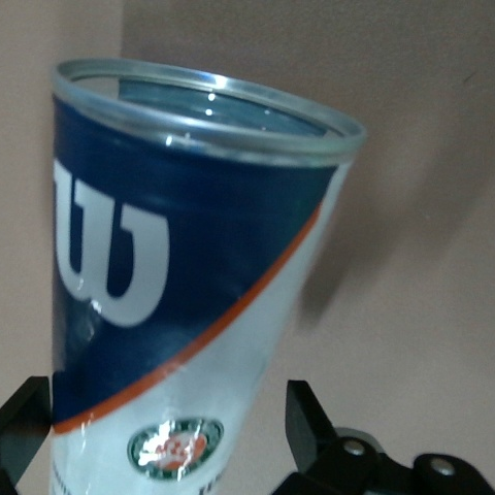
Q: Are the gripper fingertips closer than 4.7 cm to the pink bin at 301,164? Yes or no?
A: The camera can't see the pink bin from here.
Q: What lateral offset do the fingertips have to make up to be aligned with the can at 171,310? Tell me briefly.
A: About 0.5 cm to the right.
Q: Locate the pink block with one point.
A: I can't tell, because I don't see any pink block.
